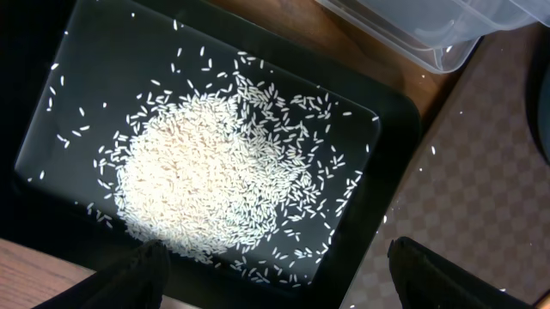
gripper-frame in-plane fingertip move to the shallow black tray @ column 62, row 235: 15.2 cm to the left / 6.6 cm down
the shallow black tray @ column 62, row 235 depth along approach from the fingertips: 8.0 cm
